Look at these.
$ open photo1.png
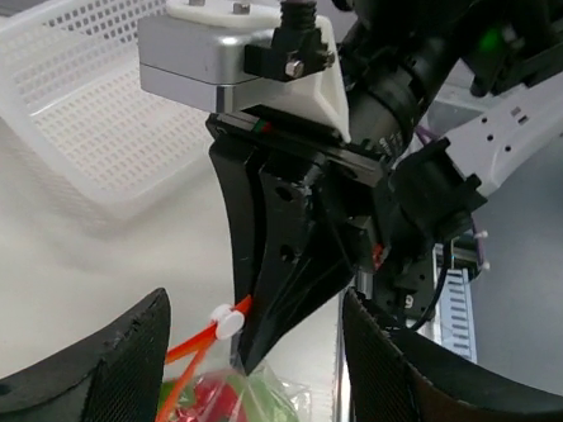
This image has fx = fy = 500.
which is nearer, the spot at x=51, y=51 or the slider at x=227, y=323 The slider at x=227, y=323
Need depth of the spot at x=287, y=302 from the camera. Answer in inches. About 8.8 inches
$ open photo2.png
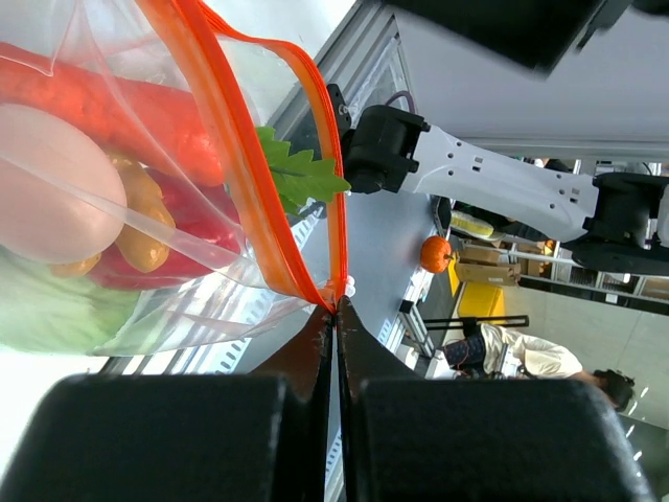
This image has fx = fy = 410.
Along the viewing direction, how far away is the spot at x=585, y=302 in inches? About 150.8 inches
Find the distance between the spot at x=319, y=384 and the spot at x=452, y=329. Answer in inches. About 123.8 inches
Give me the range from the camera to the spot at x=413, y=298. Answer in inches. About 35.8 inches
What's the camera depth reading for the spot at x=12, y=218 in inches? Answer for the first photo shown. About 19.9 inches
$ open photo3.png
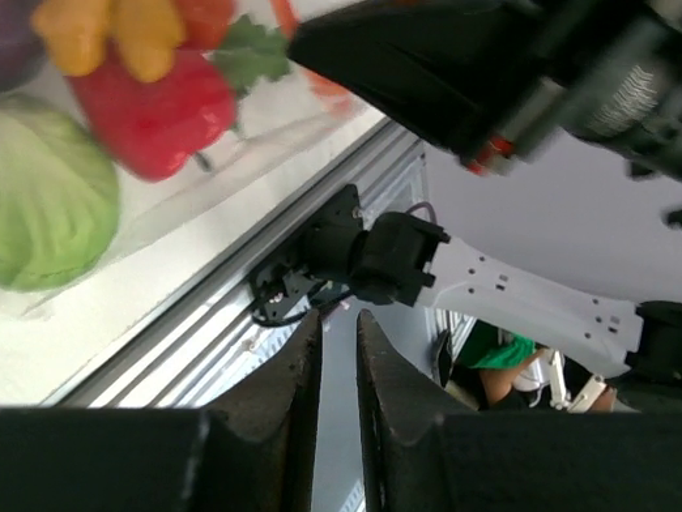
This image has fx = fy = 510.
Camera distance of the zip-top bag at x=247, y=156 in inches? About 18.2 inches
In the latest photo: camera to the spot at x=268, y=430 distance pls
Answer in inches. About 2.6 inches
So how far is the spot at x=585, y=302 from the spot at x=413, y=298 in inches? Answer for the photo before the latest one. About 144.6 inches
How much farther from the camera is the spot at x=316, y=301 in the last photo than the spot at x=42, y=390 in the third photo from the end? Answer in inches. 20.3 inches
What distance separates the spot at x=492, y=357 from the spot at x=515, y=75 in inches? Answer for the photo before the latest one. About 80.5 inches
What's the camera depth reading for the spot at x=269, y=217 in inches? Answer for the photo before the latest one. About 3.3 inches
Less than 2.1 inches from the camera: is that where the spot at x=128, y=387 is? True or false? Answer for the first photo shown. False
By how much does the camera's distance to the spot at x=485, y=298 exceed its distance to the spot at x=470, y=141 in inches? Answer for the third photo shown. About 10.3 inches
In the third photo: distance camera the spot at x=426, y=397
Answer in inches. About 3.3 inches
